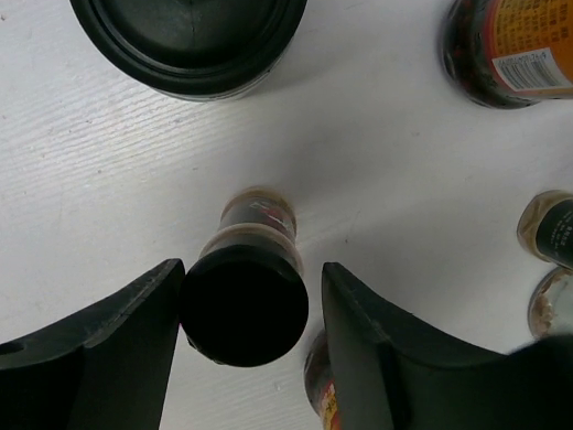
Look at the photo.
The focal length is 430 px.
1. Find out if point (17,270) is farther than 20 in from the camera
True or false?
false
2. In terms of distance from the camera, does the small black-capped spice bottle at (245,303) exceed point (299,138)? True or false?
false
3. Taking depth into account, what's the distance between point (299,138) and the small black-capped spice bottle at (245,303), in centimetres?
11.6 cm
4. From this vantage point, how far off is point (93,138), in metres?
0.211 m
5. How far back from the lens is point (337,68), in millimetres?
216 mm
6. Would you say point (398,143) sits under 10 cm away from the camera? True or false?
false
